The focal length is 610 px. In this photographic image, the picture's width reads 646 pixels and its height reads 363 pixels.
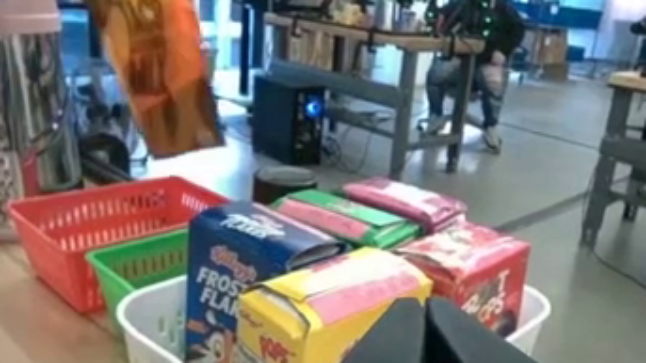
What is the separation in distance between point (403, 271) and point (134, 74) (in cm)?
18.6

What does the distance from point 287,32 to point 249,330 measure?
3381mm

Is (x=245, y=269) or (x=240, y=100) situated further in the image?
(x=240, y=100)

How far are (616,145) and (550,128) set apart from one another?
2059 mm

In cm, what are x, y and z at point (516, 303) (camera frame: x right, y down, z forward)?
(10.1, 6.4, 30.7)

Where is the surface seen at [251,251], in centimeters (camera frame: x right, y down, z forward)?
(-3.1, 3.1, 27.2)

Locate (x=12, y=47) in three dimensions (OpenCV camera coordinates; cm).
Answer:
(-25.9, -11.1, 54.6)

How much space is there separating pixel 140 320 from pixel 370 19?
2739mm

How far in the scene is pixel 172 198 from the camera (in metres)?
0.578

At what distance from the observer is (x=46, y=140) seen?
0.576 meters

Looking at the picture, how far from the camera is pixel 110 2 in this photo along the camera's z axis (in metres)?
0.334

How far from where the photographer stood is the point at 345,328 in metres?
0.221

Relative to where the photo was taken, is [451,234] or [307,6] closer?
[451,234]

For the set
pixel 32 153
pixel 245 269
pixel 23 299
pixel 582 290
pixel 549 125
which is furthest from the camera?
pixel 549 125

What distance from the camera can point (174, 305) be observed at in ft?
1.037

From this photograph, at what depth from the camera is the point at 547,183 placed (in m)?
3.069

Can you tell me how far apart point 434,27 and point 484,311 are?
2.678 m

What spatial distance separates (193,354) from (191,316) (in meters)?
0.020

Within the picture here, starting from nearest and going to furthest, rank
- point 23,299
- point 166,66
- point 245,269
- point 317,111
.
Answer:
point 245,269 < point 166,66 < point 23,299 < point 317,111

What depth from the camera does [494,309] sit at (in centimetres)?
28.9

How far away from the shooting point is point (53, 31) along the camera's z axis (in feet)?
1.857

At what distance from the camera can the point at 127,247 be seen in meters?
0.427

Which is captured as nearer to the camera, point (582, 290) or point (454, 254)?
point (454, 254)
